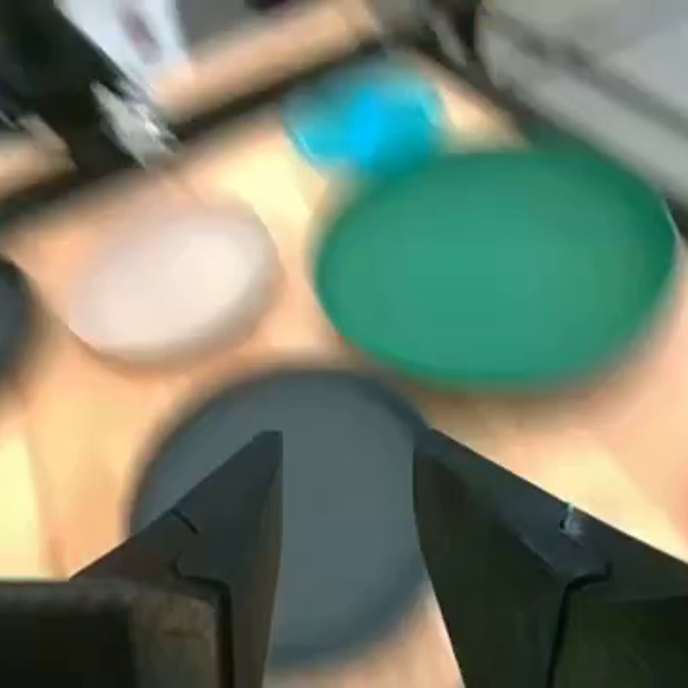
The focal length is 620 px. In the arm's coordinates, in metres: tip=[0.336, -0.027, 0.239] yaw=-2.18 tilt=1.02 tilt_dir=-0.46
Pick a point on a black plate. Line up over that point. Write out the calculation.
Black plate: pixel (352, 574)
Spot straight below the gripper: (423, 679)
Offset right in the picture ~ -0.032 m
Offset up in the picture ~ 0.055 m
Picture right, in the arm's axes = (cos(yaw), sin(yaw)) = (cos(-2.18), sin(-2.18)) = (-0.572, -0.820)
Picture up, in the arm's axes = (-sin(yaw), cos(yaw)) = (0.820, -0.572)
Move = offset right * picture right + offset up * picture up = -0.032 * (-0.572, -0.820) + 0.055 * (0.820, -0.572) = (0.063, -0.005) m
Goal = tip + move = (0.336, -0.027) + (0.063, -0.005) = (0.399, -0.032) m
Distance to move = sqrt(0.063**2 + (-0.005)**2) = 0.063 m
Lined up already (within 0.02 m)? 0.063 >= 0.02, so no
